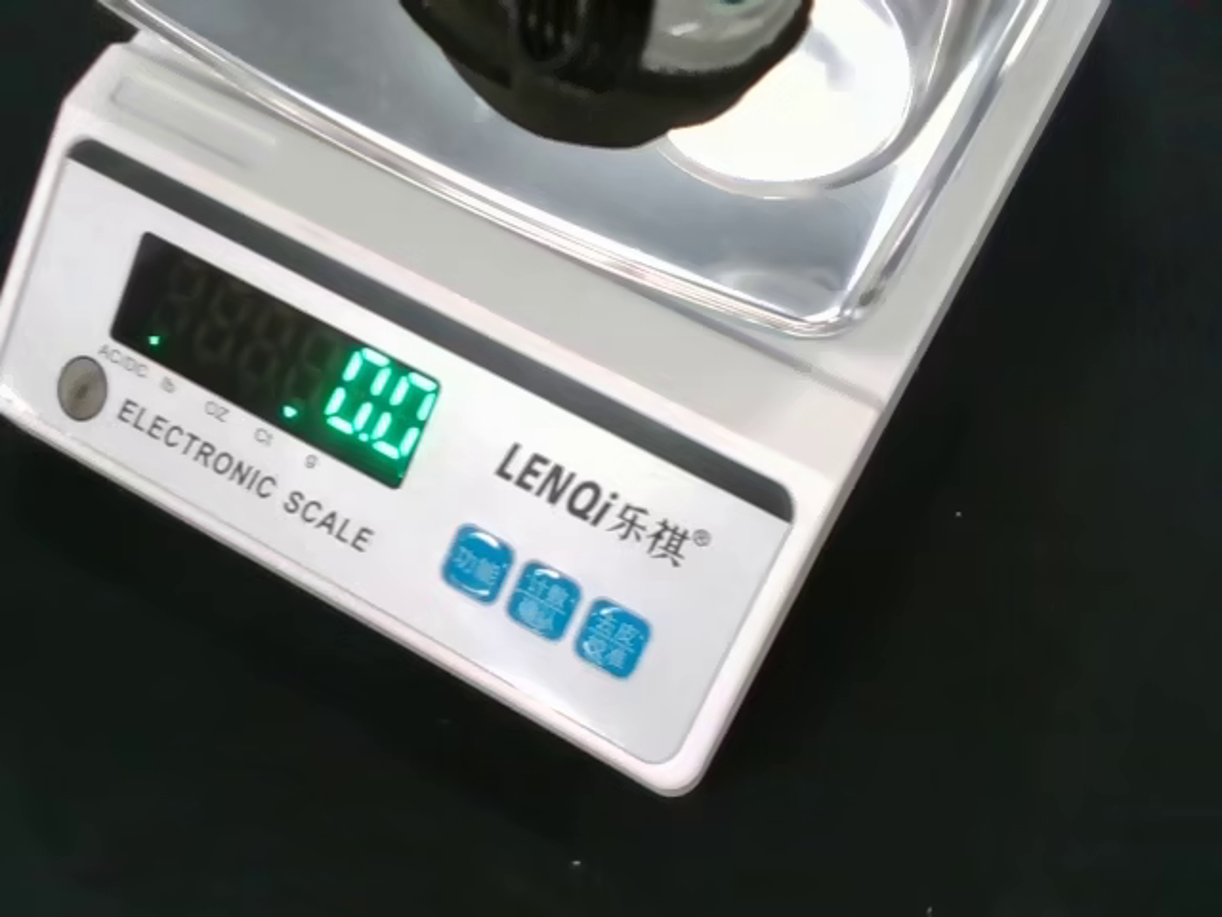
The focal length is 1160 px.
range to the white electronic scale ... 9 inches
